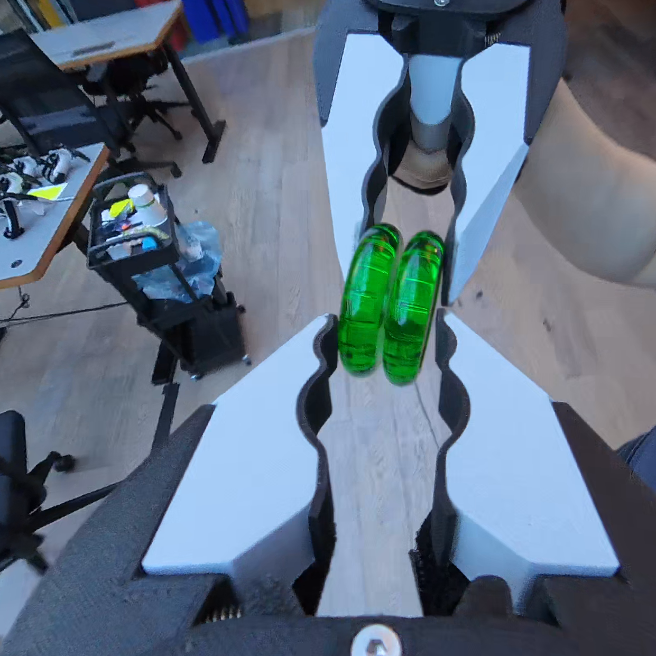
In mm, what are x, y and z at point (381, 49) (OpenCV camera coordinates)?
(23, -107, 171)

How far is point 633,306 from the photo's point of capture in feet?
5.196

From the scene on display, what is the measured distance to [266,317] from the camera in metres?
2.108

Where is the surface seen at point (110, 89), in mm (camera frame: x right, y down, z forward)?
(-1154, -1291, 2638)

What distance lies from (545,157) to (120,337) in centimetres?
232.7

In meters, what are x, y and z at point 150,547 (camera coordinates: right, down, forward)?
(-0.027, 0.034, 0.068)

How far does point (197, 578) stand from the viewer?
63 millimetres

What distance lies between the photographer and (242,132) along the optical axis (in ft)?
11.127

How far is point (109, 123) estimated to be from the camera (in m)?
2.721

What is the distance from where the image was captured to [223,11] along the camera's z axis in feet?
15.569

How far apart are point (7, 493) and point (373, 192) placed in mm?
1504

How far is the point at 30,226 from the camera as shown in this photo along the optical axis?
1.567 metres

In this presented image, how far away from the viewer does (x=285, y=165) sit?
2.965m

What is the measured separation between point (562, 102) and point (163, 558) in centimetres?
32.6

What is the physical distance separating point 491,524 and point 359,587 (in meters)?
1.427

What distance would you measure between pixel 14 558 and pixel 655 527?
1629mm

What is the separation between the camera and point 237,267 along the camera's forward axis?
94.79 inches
